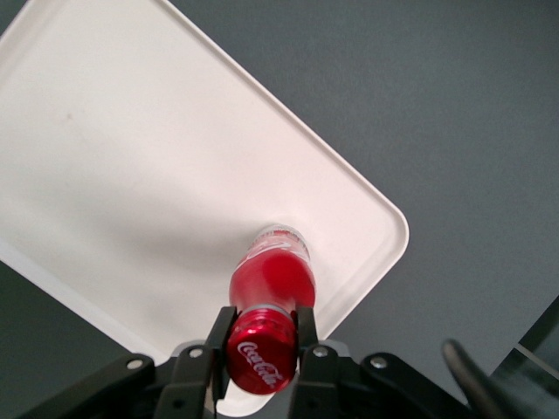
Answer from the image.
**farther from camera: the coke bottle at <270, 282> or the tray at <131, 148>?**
the tray

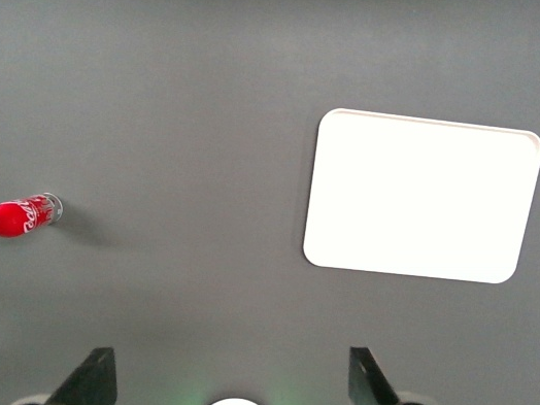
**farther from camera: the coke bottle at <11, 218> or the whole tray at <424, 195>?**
the whole tray

